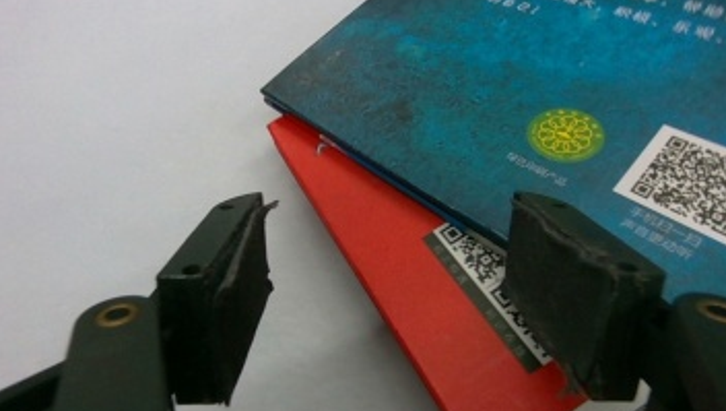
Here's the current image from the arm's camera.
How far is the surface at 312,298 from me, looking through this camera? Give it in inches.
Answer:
5.9
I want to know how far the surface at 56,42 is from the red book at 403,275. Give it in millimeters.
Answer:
250
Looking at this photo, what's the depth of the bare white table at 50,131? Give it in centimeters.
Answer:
20.5
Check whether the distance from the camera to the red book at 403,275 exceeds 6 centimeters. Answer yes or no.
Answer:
yes
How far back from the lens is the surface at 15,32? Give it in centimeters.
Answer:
25.5
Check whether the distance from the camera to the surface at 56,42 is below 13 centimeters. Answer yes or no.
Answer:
no
